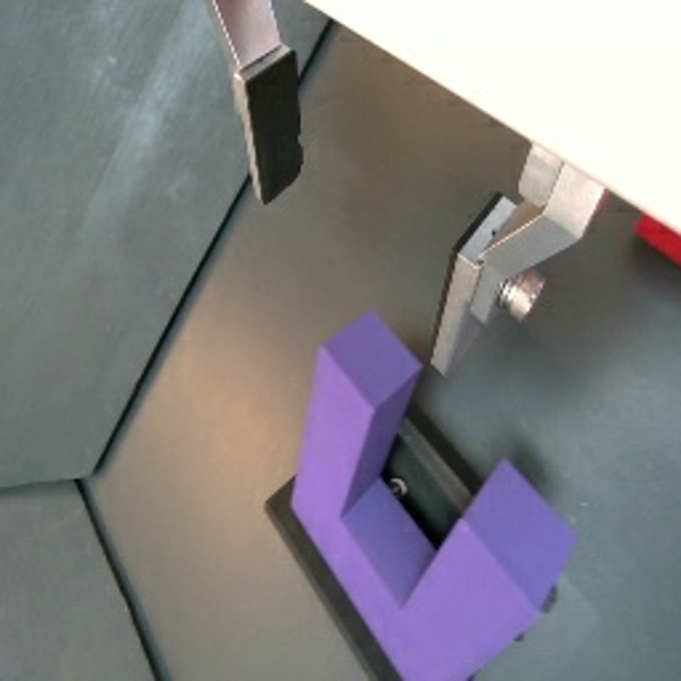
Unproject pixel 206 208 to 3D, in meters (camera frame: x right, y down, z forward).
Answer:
(-0.094, -0.073, 0.307)

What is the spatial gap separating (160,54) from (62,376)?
0.20m

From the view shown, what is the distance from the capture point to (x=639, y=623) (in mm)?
185

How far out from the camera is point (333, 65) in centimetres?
29.1

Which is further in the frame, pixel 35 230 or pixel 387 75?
pixel 35 230

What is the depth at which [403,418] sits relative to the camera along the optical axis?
19.2cm

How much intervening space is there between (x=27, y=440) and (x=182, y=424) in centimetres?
13.0

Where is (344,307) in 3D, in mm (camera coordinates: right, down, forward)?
(7, -16, 267)

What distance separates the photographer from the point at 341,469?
0.590 feet

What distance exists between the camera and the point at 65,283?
1.000ft

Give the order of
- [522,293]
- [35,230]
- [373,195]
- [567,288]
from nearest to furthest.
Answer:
[522,293]
[567,288]
[373,195]
[35,230]

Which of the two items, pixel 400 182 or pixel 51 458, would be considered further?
pixel 51 458

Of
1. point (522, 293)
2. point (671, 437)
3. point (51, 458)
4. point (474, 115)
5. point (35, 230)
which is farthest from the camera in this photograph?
point (51, 458)

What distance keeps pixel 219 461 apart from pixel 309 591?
3.69 inches

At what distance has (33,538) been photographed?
32.7cm

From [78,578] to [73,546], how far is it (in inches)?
0.83

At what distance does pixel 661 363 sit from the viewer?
0.629 ft

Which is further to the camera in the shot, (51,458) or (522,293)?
(51,458)

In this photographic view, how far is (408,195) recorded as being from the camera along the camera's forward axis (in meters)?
0.26

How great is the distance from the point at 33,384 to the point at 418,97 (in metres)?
0.33

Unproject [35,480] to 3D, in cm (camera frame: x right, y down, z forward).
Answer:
(-24.3, 8.6, 33.6)

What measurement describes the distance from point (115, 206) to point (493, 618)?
300 mm

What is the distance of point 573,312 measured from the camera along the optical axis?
0.21 meters
